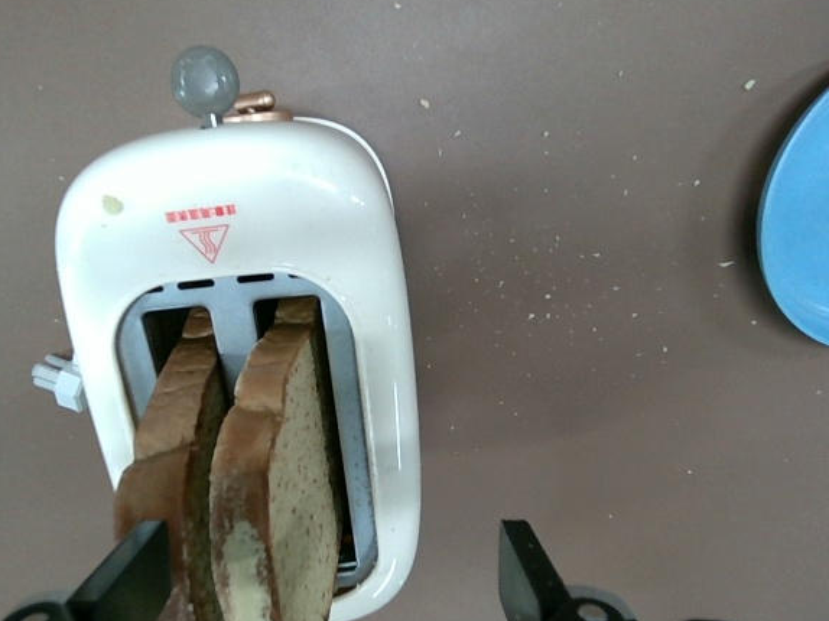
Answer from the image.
the white toaster seen at <266, 200> or the blue plate seen at <800, 226> closer to end-of-arm tool: white toaster
